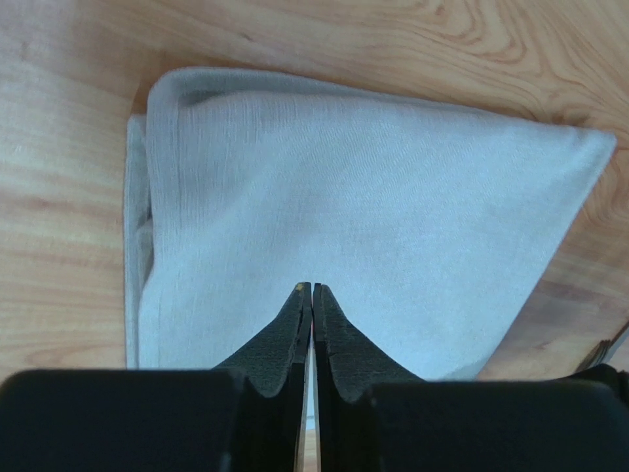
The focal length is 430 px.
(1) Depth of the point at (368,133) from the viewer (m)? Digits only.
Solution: 0.188
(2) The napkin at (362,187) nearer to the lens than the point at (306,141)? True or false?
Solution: false
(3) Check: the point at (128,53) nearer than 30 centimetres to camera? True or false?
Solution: true
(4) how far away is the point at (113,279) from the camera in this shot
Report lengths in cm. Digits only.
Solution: 18.9
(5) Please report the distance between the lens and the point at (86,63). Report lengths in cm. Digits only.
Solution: 13.9
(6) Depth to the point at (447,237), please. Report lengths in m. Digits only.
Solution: 0.254
